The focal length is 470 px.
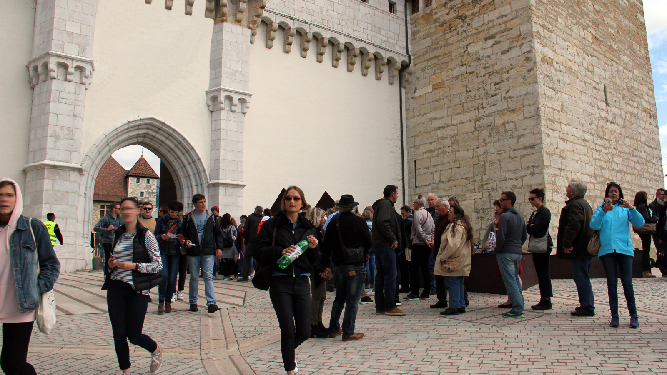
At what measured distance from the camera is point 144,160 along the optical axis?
133 ft

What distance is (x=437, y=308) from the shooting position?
615 cm

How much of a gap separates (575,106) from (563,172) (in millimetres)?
2178

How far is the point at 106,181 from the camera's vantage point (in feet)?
125

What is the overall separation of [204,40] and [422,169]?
7527 mm

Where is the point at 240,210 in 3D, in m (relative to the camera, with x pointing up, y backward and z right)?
(-0.57, -11.69, -2.29)

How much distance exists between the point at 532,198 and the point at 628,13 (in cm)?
1379

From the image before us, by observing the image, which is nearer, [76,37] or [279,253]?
[279,253]

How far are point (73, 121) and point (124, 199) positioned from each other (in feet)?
24.9

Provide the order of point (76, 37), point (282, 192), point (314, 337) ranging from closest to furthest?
point (314, 337), point (282, 192), point (76, 37)

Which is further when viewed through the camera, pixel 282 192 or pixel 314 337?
pixel 282 192

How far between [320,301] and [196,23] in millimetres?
9473

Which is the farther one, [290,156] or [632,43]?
[632,43]

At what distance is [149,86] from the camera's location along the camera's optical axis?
11.1m

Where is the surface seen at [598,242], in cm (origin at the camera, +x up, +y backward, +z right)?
(-59, -503, 281)

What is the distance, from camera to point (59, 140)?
9734 mm

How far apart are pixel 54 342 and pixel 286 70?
10310mm

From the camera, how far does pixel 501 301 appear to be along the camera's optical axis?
6.50m

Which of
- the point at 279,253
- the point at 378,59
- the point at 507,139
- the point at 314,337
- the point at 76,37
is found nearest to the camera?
the point at 279,253

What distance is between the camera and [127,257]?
347 cm

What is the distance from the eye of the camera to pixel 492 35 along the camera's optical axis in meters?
13.3

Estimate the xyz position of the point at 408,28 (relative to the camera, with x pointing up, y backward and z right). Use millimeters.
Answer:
(5305, -15883, 2503)

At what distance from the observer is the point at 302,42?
1383 cm
